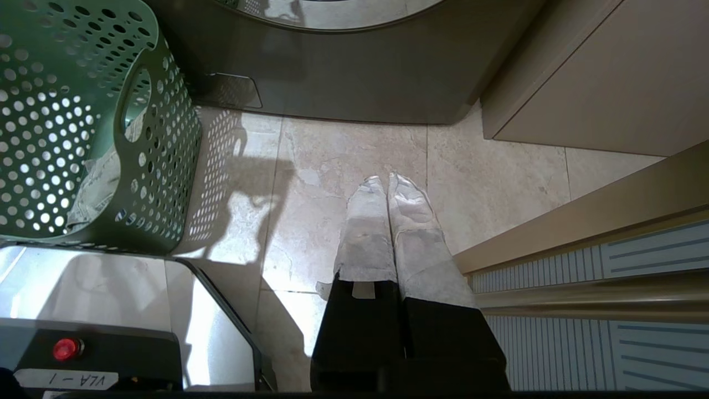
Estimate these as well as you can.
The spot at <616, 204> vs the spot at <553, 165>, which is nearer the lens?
The spot at <616, 204>.
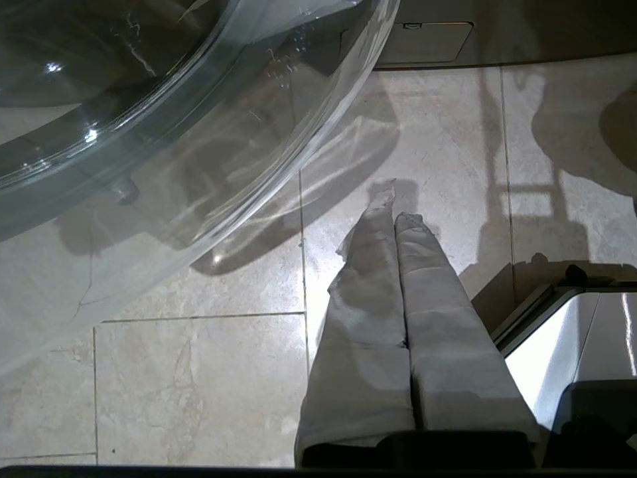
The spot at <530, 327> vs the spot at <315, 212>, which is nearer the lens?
The spot at <530, 327>.
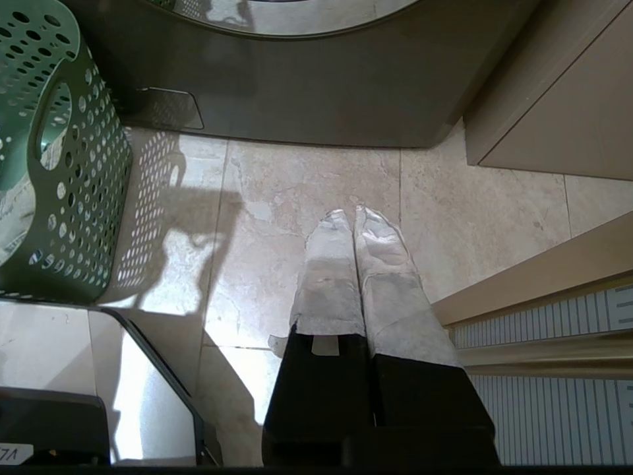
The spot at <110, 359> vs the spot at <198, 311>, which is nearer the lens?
The spot at <110, 359>.
